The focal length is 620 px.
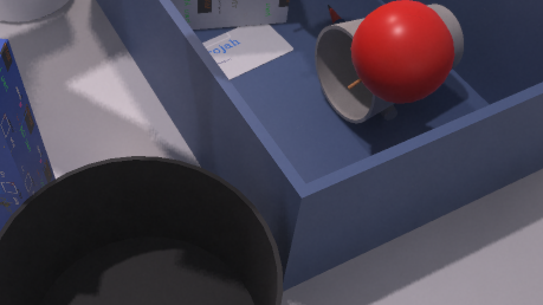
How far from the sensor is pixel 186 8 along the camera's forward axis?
0.586m

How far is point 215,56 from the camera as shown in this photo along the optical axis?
1.926 feet

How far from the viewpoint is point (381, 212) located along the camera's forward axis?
429mm

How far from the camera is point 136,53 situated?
0.563 metres

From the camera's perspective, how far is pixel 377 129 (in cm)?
54.7

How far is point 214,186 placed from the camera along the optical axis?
1.287 feet

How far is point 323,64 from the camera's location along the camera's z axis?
552 mm

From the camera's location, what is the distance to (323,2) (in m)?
0.646

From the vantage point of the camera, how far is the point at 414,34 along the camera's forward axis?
41.8cm
